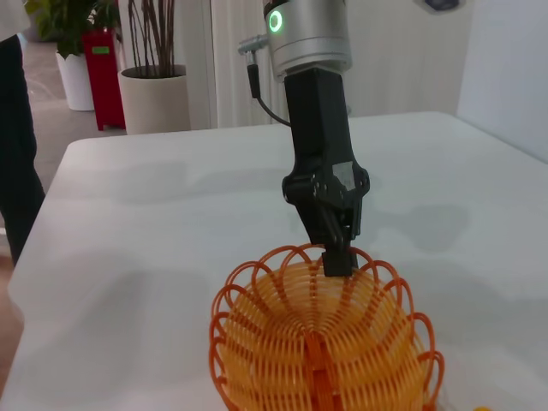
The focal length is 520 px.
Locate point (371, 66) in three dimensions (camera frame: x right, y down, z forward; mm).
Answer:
(244, -373, 1386)

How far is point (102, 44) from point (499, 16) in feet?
8.88

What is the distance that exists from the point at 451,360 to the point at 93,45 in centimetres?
308.7

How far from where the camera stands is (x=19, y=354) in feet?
1.15

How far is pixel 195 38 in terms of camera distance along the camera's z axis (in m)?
2.01

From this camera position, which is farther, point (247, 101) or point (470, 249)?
point (247, 101)

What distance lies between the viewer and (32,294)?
1.358 feet

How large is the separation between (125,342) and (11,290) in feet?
0.42

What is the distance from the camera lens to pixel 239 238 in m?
0.49

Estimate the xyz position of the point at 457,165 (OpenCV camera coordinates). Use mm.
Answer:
(223, -51, 653)

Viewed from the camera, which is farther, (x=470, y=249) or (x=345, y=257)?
(x=470, y=249)

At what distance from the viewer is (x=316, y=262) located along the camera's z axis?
38.5cm

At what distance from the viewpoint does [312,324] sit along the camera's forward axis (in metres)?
0.36

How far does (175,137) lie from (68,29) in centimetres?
238.6

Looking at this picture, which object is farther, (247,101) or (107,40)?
(107,40)

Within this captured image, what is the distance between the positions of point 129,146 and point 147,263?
13.19 inches

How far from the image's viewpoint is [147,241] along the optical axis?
0.49 metres

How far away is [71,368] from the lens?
1.109ft

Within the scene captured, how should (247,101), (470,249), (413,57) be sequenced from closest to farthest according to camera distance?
(470,249) < (413,57) < (247,101)

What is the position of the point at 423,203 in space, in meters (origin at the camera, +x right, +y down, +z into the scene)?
(0.153, -0.003, 0.554)

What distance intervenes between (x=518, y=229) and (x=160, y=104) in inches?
83.44

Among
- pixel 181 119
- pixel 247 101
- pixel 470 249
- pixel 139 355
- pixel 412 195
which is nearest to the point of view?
pixel 139 355

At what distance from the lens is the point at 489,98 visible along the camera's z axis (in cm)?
76.7
